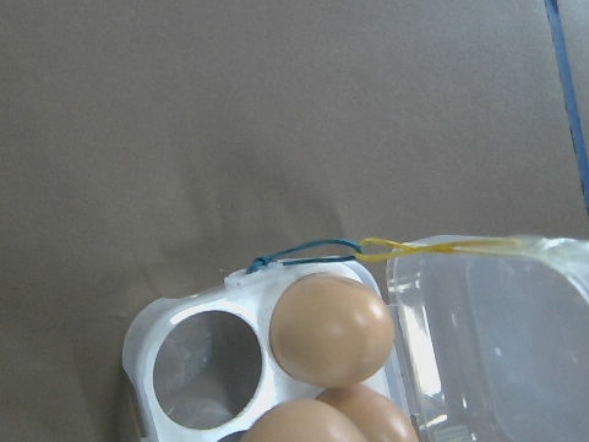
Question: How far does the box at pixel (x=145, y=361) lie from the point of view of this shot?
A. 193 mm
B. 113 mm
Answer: A

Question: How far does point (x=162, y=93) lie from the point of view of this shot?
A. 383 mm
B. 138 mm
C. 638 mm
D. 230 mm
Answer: D

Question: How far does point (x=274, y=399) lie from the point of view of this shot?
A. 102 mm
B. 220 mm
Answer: B

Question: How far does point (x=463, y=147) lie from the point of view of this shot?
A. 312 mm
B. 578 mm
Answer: A

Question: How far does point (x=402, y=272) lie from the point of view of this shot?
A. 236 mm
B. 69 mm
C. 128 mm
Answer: A

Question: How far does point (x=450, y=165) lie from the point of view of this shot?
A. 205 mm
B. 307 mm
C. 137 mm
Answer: B

